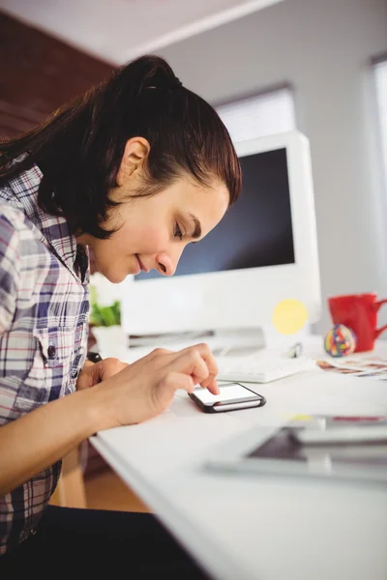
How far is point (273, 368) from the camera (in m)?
0.75
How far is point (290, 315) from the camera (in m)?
1.03
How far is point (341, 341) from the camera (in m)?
0.95
